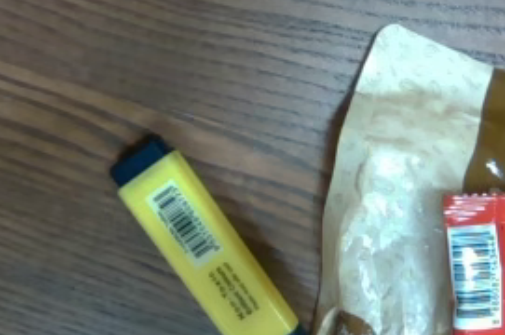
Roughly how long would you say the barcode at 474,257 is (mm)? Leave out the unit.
32

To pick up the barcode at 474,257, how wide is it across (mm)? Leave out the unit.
15

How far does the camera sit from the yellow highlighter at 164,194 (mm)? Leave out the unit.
207

